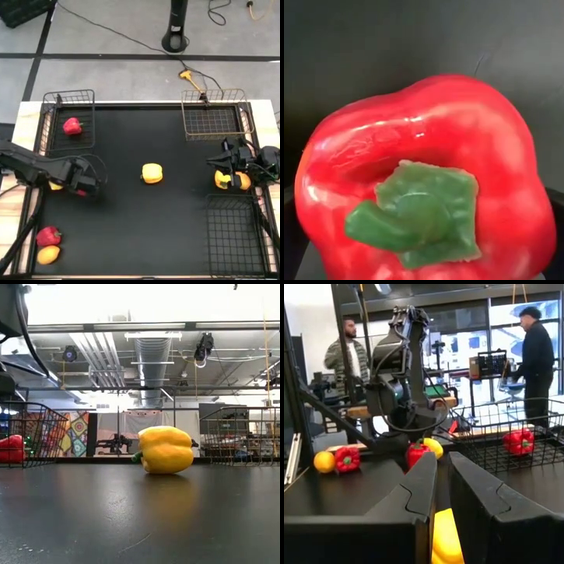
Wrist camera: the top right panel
In the wrist camera image, pointing straight at the glossy red pepper at pixel (424, 183) requires the gripper to move up.
